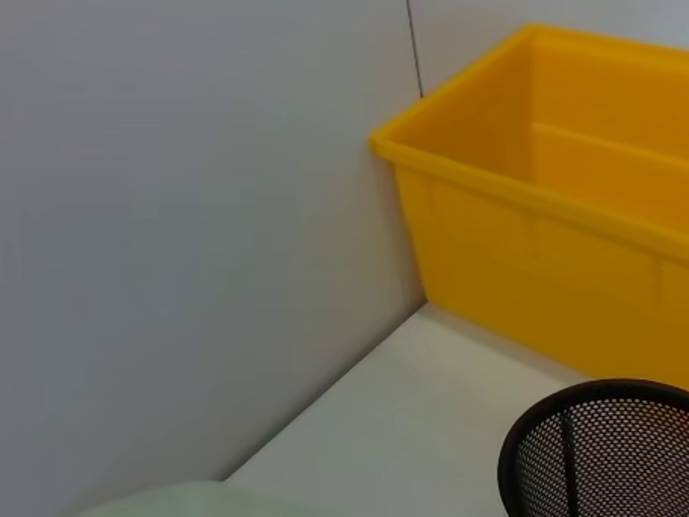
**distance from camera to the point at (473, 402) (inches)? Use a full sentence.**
The estimated depth of the point at (473, 402) from the camera is 18.8 in.

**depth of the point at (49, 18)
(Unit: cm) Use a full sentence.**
Looking through the camera, the point at (49, 18) is about 34.1 cm away.

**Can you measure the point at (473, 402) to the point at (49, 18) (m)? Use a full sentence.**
Between the point at (473, 402) and the point at (49, 18), the distance is 0.275 m.

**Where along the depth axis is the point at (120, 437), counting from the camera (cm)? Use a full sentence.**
From where the picture was taken, the point at (120, 437) is about 42.8 cm away.

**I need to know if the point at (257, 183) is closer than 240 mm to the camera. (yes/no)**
no

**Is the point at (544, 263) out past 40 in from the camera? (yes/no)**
no

